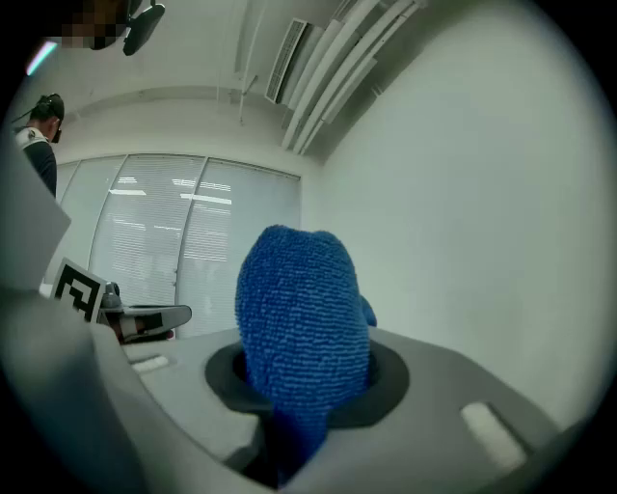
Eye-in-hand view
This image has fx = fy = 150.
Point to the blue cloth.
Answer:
300,308
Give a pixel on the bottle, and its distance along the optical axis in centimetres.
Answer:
No bottle visible
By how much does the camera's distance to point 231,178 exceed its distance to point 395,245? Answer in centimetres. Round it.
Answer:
54
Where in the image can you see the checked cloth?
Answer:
Not in frame
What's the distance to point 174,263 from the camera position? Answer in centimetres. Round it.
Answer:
94
